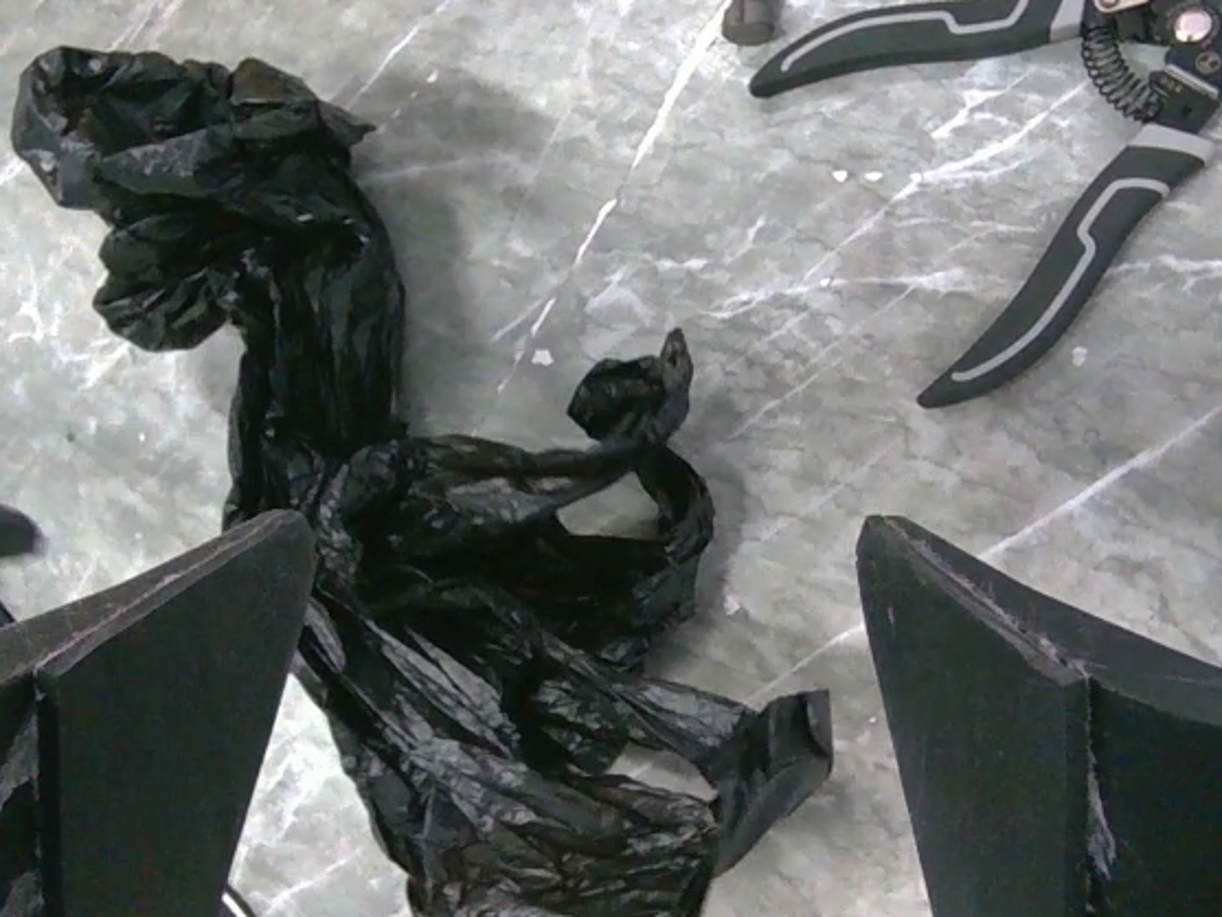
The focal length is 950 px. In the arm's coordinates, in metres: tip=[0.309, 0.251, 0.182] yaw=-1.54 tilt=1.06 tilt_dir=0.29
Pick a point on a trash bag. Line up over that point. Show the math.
Trash bag: pixel (321, 411)
Where the gripper would land: (832, 542)
Offset right in the picture: about -0.171 m
Offset up in the picture: about 0.047 m
Picture right, in the arm's axes = (cos(yaw), sin(yaw)) = (cos(-1.54), sin(-1.54)) = (0.031, -1.000)
Picture up, in the arm's axes = (-sin(yaw), cos(yaw)) = (1.000, 0.031)
Move = offset right * picture right + offset up * picture up = -0.171 * (0.031, -1.000) + 0.047 * (1.000, 0.031) = (0.042, 0.172) m
Goal = tip + move = (0.309, 0.251) + (0.042, 0.172) = (0.351, 0.423) m
Distance to move = sqrt(0.042^2 + 0.172^2) = 0.177 m
Lined up before the move (within 0.02 m)? 0.177 >= 0.02, so no
